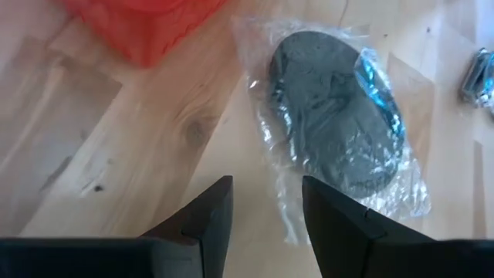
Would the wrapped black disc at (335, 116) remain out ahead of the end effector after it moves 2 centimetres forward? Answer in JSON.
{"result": true}
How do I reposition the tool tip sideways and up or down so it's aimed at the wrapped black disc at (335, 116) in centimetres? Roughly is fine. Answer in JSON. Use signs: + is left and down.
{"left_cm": -4, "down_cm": -2}
